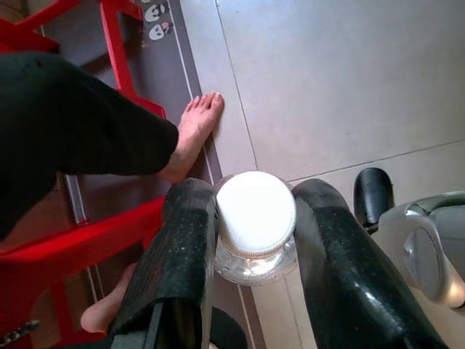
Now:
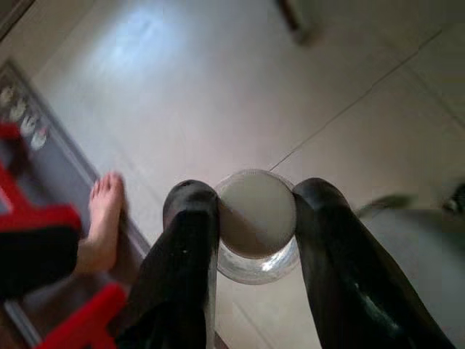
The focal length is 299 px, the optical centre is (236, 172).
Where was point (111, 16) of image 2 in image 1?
out of view
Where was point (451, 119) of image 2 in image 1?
out of view
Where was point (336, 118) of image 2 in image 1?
out of view
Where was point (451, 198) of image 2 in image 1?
out of view
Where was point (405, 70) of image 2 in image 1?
out of view
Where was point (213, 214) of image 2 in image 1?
on the gripper
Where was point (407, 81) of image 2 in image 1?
out of view
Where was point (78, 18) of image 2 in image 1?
out of view
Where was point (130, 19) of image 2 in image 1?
out of view
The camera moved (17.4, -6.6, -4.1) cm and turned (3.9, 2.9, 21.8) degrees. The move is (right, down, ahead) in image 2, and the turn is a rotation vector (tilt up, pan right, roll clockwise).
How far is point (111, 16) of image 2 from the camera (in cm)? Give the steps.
Same point in image 1: out of view, so can't triangulate
Depth by eye ≈ 75.9 cm
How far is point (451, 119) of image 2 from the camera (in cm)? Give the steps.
Same point in image 1: out of view, so can't triangulate
Depth by eye ≈ 57.2 cm
